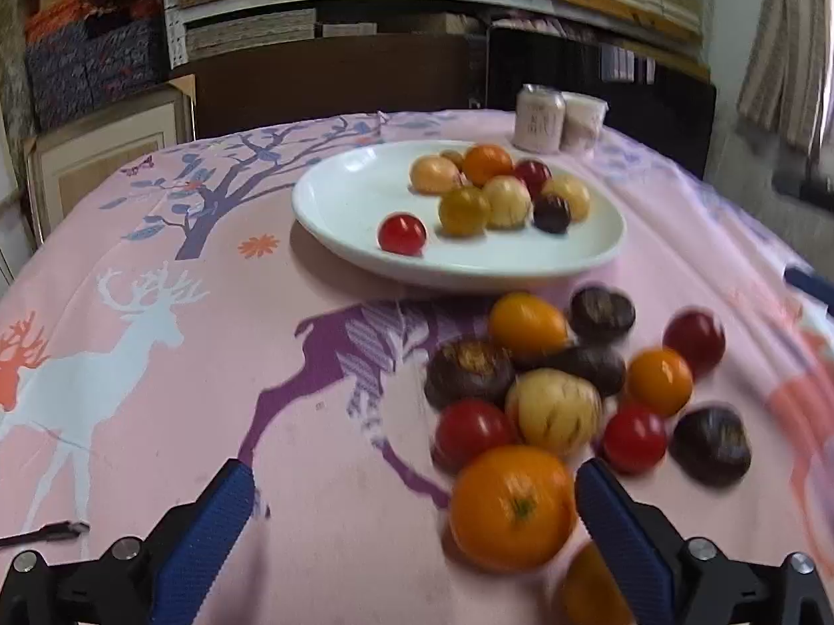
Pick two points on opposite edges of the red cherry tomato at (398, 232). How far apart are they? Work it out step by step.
Real size: about 3.0 cm
Endpoints: (378, 228), (426, 238)
Size in pixels = sqrt((426 - 378)^2 + (238 - 228)^2) = 49 px
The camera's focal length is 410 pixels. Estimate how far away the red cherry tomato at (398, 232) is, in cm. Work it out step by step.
Depth = focal length * real size / size in pixels = 410 * 3.0 / 49 = 25.1 cm
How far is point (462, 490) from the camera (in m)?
0.128
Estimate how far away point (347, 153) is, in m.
0.348
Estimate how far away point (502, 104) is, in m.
1.033
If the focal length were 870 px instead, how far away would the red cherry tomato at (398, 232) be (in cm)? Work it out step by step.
Depth = focal length * real size / size in pixels = 870 * 3.0 / 49 = 53.3 cm
